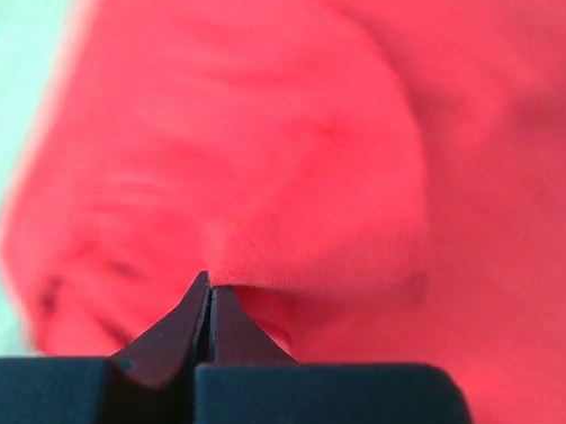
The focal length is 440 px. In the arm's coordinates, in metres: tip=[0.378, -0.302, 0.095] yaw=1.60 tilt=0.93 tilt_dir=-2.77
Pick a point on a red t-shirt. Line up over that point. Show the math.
Red t-shirt: pixel (347, 135)
Going straight down, the gripper lands at: (278, 264)
Error right in the picture ≈ 0.033 m
Error up in the picture ≈ 0.058 m
Picture right, in the arm's axes = (cos(yaw), sin(yaw)) = (cos(1.60), sin(1.60)) = (-0.029, 1.000)
Picture up, in the arm's axes = (-sin(yaw), cos(yaw)) = (-1.000, -0.029)
Move = error right * picture right + error up * picture up = 0.033 * (-0.029, 1.000) + 0.058 * (-1.000, -0.029) = (-0.059, 0.031) m
Goal = tip + move = (0.378, -0.302) + (-0.059, 0.031) = (0.319, -0.271) m
Length of the move = sqrt((-0.059)^2 + 0.031^2) = 0.067 m
Lined up already (within 0.02 m)? 0.067 >= 0.02, so no
